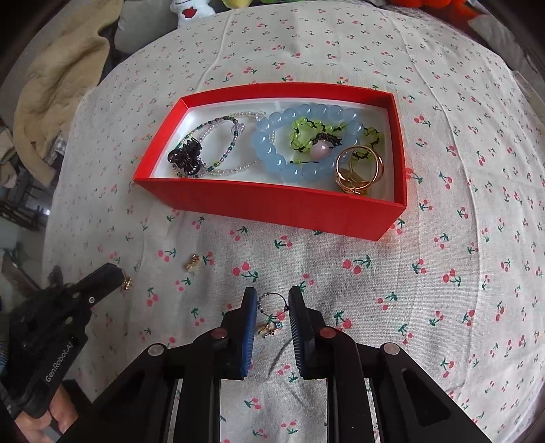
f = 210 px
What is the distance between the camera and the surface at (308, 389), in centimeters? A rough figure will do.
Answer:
11 cm
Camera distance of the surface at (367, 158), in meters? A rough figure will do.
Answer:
0.11 m
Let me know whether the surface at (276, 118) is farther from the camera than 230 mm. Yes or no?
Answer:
no
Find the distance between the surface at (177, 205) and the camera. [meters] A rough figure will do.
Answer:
0.16 m
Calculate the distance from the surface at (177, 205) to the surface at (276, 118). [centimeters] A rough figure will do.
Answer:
10 cm
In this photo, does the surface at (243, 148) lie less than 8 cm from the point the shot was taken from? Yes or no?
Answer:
no
